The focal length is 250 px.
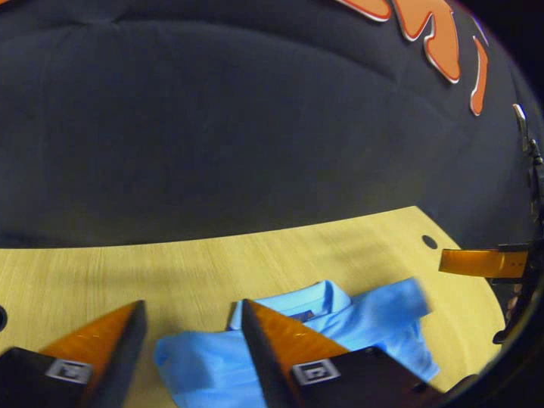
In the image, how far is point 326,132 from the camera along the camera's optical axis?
28.5cm

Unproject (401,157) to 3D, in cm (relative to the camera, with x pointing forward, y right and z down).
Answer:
(39.3, 24.5, -9.2)

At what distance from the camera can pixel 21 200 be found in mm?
169

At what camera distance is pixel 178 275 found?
288mm

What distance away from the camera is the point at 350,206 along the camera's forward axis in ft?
1.470

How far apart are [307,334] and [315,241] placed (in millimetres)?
309

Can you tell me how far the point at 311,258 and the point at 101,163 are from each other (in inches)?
12.92

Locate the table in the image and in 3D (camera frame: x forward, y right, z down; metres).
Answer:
(181,272), at (0.293, -0.116, 0.104)

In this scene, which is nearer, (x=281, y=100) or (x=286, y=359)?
(x=286, y=359)

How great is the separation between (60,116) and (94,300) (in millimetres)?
241

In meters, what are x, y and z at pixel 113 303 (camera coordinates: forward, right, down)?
(0.219, -0.178, 0.138)

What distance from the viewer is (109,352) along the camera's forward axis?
6.8 centimetres

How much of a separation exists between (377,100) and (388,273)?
0.310 meters

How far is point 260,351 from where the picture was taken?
9.6 centimetres

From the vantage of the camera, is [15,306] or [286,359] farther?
[15,306]

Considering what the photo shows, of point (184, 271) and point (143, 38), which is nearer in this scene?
point (143, 38)

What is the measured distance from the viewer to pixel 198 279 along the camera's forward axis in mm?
292

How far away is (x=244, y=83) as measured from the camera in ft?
0.654
